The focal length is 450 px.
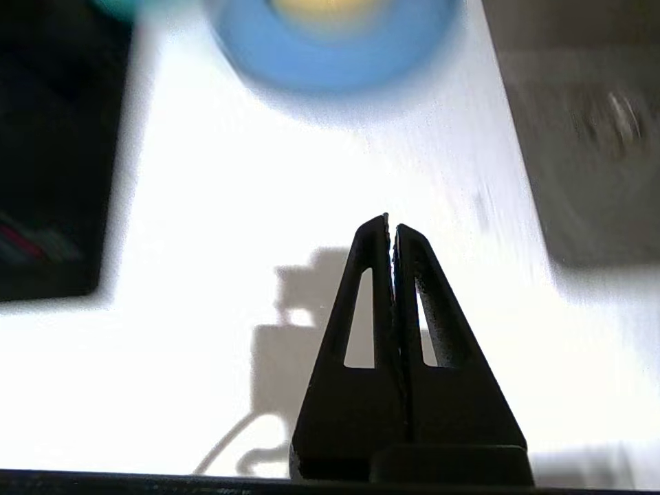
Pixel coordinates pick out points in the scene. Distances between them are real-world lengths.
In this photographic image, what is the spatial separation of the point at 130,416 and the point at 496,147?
288mm

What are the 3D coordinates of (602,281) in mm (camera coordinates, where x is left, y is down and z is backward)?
(-170, 21, -271)

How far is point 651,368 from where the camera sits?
0.821ft

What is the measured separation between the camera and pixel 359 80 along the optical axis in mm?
330

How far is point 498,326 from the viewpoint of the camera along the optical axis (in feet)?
0.856

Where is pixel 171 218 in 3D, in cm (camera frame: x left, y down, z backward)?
(10.1, -1.9, -28.8)

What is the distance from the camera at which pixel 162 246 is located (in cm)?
28.1

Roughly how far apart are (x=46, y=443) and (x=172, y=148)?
0.192 m

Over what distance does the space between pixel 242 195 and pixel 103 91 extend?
5.37 inches

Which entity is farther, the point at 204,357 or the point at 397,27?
the point at 397,27

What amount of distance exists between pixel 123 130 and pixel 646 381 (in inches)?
14.50

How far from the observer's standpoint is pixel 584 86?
0.340 meters

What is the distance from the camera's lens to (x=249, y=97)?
1.069ft

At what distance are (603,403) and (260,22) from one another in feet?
1.174

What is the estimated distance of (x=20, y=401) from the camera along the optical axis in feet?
0.816

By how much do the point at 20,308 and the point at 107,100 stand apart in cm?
15.5

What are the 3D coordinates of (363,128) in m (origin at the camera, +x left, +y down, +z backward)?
(-0.024, -0.085, -0.316)

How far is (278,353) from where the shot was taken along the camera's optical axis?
0.838 ft

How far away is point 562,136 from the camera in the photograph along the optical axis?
0.318m

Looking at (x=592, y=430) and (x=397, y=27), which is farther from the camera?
(x=397, y=27)
